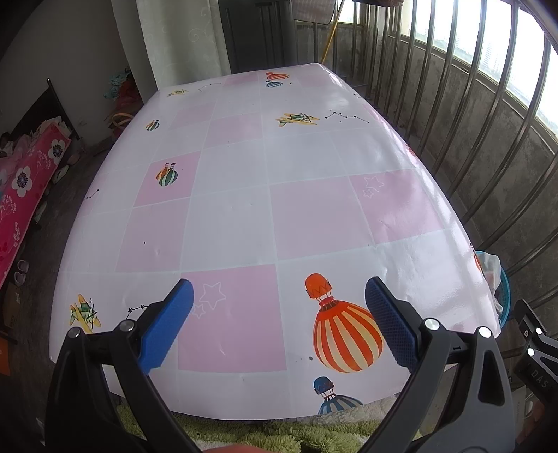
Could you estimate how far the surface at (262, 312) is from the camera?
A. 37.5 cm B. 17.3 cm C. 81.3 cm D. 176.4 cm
B
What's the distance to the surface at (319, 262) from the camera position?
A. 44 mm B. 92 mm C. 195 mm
C
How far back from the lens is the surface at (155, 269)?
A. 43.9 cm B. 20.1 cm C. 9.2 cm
B
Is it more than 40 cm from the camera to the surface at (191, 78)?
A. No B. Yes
B
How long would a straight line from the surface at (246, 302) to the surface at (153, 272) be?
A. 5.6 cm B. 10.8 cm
B
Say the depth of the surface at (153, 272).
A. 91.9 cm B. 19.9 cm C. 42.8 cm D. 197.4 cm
B
